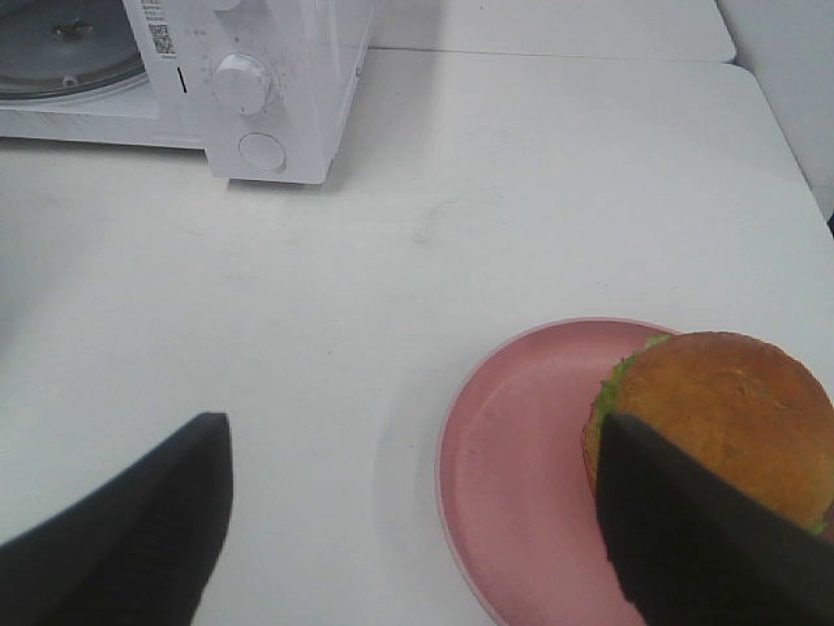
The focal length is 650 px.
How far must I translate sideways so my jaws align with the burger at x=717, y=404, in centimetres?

right: 14 cm

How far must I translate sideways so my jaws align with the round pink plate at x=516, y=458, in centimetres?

right: 6 cm

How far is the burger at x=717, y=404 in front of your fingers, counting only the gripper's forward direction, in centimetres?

16 cm

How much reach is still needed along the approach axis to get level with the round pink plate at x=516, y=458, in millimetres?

214 mm

